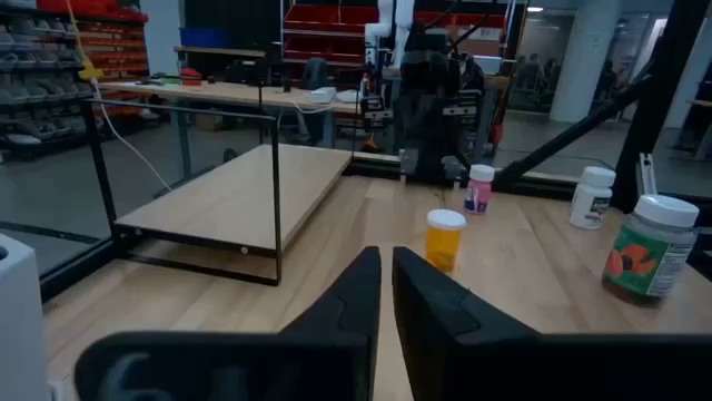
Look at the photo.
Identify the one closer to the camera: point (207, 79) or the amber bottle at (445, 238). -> the amber bottle at (445, 238)
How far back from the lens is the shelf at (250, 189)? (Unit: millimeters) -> 517 millimeters
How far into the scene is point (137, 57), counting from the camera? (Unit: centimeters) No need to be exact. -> 397 centimeters
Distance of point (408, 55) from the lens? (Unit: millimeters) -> 544 millimeters
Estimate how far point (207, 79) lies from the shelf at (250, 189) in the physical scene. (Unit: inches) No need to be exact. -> 121 inches
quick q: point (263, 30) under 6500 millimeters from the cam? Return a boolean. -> true
